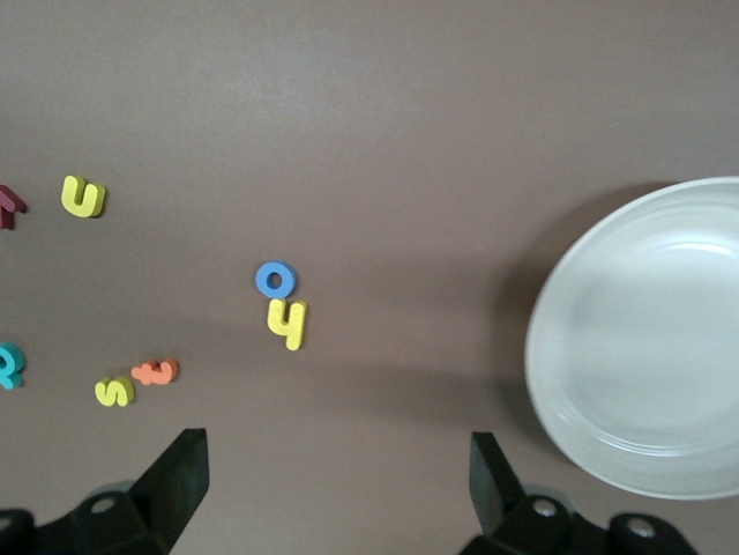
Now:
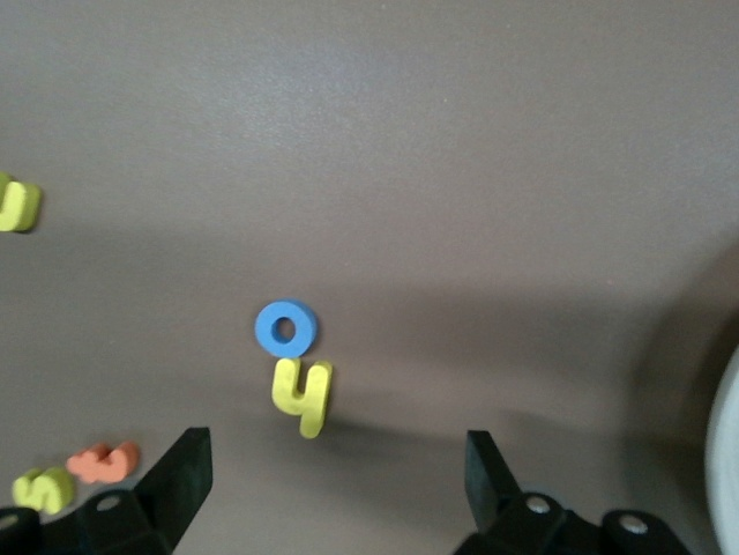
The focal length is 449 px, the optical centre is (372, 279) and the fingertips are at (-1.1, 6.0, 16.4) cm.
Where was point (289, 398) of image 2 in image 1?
[278, 324]
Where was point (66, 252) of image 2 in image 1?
[125, 230]
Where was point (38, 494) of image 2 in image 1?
[112, 393]
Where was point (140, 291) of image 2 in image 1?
[176, 257]
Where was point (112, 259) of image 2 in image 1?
[156, 234]
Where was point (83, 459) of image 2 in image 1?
[142, 369]
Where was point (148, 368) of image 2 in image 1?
[183, 308]
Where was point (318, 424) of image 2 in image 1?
[298, 341]
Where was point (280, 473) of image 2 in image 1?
[274, 374]
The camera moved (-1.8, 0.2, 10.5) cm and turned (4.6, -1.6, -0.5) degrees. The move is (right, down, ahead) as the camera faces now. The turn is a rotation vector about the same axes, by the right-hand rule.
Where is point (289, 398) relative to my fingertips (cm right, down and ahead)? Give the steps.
Match in image 1: (278, 324)
Lens distortion: small
Corrected for the turn = (278, 324) rotated by (-4.6, 1.6, 0.5) degrees = (289, 360)
Shift in y = 360 − 398 = -38 px
Pixels from centre = 360 − 279 = 81 px
Depth = (focal length × move down − pixels from centre × move ahead) ÷ shift = (449 × 0.2 − 81 × 10.5) ÷ (-38) = (89.8 − 850.5) ÷ (-38) = -760.7 ÷ (-38) = 20.0 cm
Right of the camera = (x − centre x) × depth ÷ focal length = (289 − 372) × 20.0 ÷ 449 = -3.7 cm
Down from the camera = (y − centre y) × depth ÷ focal length = (398 − 279) × 20.0 ÷ 449 = 5.3 cm
From the fingertips = (right, down, depth) − fingertips = (-3.7, 5.3, 20.0) − (-1.1, 6.0, 16.4) = (-2.6, -0.7, 3.6) cm
Between the fingers? no
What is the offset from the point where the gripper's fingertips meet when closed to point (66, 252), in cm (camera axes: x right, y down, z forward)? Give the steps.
Match in image 1: (125, 230)
Lens distortion: small
Corrected for the turn = (125, 230) rotated by (-4.6, 1.6, 0.5) degrees = (143, 265)
Shift in x = 143 − 66 = 77 px
Pixels from centre = 143 − 372 = -229 px
Depth = (focal length × move right − pixels from centre × move ahead) ÷ shift = (449 × (-1.8) − (-229) × 10.5) ÷ 77 = (-808.2 − (-2404.5)) ÷ 77 = 1596.3 ÷ 77 = 20.7 cm
Right of the camera ≈ -14.3 cm
Down from the camera ≈ -1.2 cm
From the fingertips = (right, down, depth) − fingertips = (-14.3, -1.2, 20.7) − (-1.1, 6.0, 16.4) = (-13.2, -7.2, 4.3) cm
Between the fingers? no
